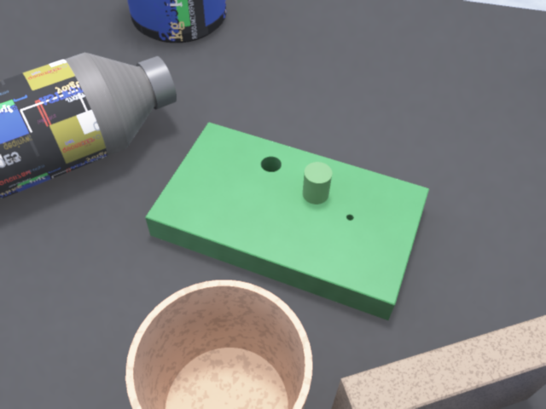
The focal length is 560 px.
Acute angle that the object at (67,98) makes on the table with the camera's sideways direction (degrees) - 32 degrees
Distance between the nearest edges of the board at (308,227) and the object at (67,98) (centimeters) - 2.5 cm
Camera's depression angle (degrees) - 53 degrees
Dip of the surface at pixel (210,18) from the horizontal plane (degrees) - 90 degrees
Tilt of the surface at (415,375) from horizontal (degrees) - 0 degrees
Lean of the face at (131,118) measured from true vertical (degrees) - 7 degrees
